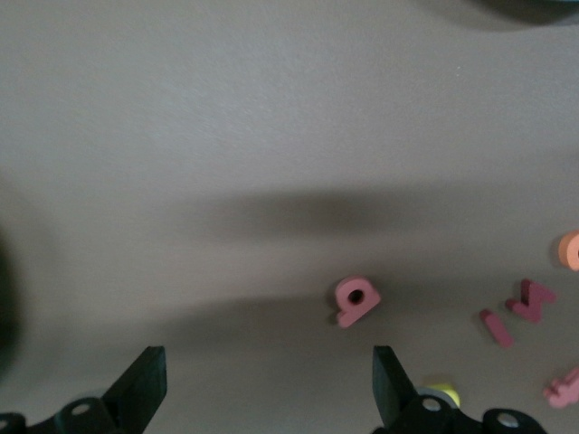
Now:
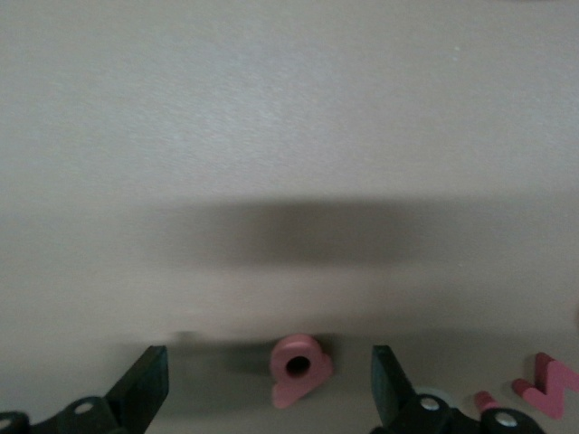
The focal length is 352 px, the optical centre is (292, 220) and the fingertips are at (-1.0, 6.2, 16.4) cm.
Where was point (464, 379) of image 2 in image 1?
[471, 302]
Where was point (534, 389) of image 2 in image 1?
[520, 303]
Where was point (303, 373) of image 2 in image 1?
[360, 301]
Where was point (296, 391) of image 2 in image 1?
[355, 314]
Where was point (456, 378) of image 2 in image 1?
[466, 302]
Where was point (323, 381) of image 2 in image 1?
[374, 305]
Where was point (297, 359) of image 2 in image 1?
[354, 292]
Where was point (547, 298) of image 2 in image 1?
[527, 240]
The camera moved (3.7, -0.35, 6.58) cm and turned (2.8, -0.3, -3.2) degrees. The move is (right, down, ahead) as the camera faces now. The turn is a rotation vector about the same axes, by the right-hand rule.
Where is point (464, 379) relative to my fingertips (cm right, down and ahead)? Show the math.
Match in image 1: (471, 302)
Lens distortion: small
Corrected for the turn = (471, 302) rotated by (-2.8, 0.3, 3.2) degrees = (470, 331)
Disparity in y = 331 - 379 = -48 px
Pixels from centre = 331 - 220 = 111 px
Depth = (focal length * move down - pixels from centre * move ahead) / disparity = (352 * (-0.35) - 111 * 6.58) / (-48) = (-123.2 - 730.38) / (-48) = -853.58 / (-48) = 17.8 cm
Right of the camera = (x - centre x) * depth / focal length = (464 - 292) * 17.8 / 352 = 8.7 cm
Down from the camera = (y - centre y) * depth / focal length = (379 - 220) * 17.8 / 352 = 8.0 cm
From the fingertips = (right, down, depth) - fingertips = (8.7, 8.0, 17.8) - (-1.0, 6.2, 16.4) = (9.7, 1.8, 1.4) cm
Would closing now pinch that exact spot? no
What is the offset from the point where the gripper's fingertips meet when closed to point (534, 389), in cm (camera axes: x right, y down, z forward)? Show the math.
Match in image 1: (520, 303)
Lens distortion: small
Corrected for the turn = (520, 303) rotated by (-2.8, 0.3, 3.2) degrees = (520, 335)
Disparity in y = 335 - 389 = -54 px
Pixels from centre = 335 - 220 = 115 px
Depth = (focal length * move down - pixels from centre * move ahead) / disparity = (352 * (-0.35) - 115 * 6.58) / (-54) = (-123.2 - 756.7) / (-54) = -879.9 / (-54) = 16.3 cm
Right of the camera = (x - centre x) * depth / focal length = (534 - 292) * 16.3 / 352 = 11.2 cm
Down from the camera = (y - centre y) * depth / focal length = (389 - 220) * 16.3 / 352 = 7.8 cm
From the fingertips = (right, down, depth) - fingertips = (11.2, 7.8, 16.3) - (-1.0, 6.2, 16.4) = (12.2, 1.6, -0.1) cm
Would closing now pinch that exact spot? no
